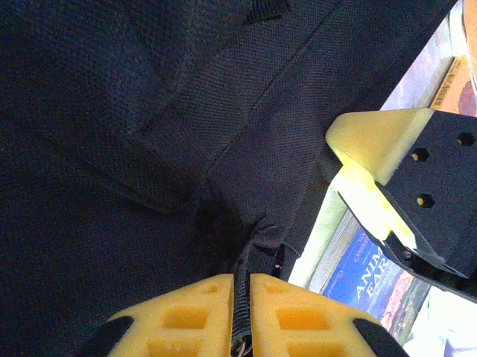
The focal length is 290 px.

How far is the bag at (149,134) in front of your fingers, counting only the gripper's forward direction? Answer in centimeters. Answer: 1.4
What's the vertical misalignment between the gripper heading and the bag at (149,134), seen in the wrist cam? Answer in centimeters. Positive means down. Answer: -4.1
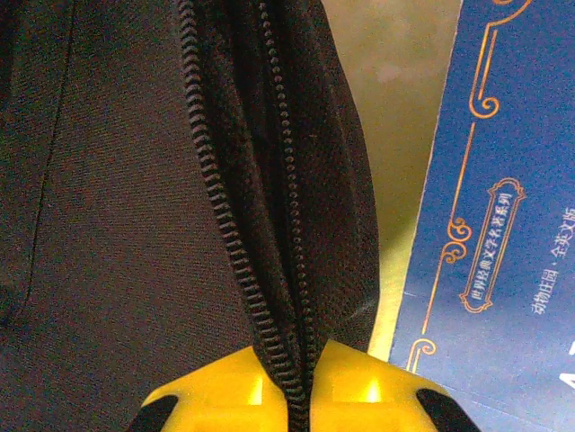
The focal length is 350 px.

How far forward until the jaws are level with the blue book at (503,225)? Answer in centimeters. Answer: 1.4
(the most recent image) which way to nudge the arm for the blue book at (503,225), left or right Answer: right
